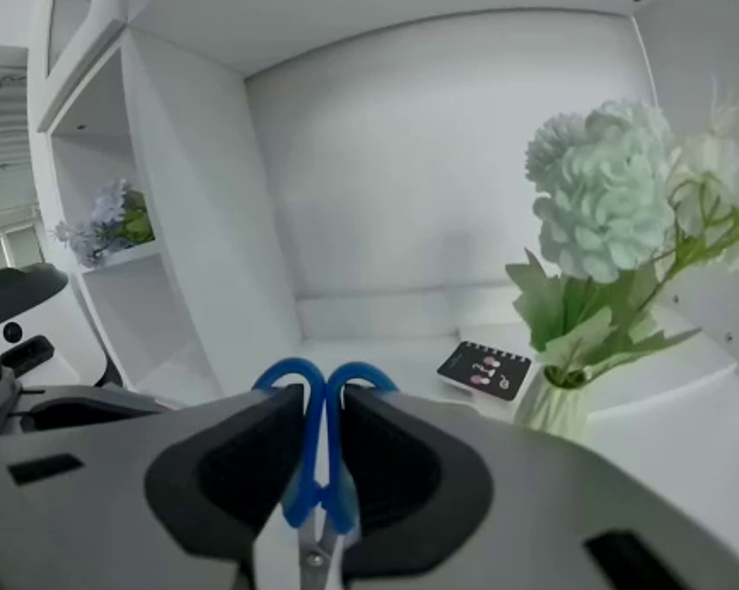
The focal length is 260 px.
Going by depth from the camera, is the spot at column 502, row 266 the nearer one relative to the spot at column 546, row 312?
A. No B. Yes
A. No
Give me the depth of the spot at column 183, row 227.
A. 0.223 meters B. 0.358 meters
A. 0.223 meters
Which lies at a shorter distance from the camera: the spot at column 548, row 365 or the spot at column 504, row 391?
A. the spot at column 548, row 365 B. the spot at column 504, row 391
A. the spot at column 548, row 365
